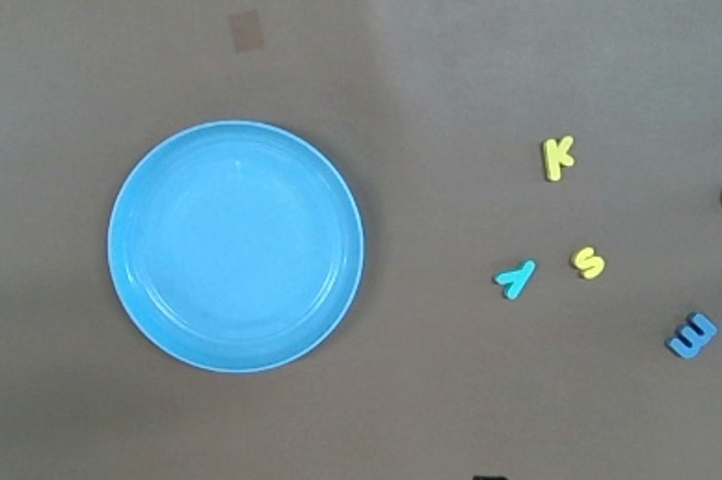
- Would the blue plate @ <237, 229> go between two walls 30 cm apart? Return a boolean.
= True
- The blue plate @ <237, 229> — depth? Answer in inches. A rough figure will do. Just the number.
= 23
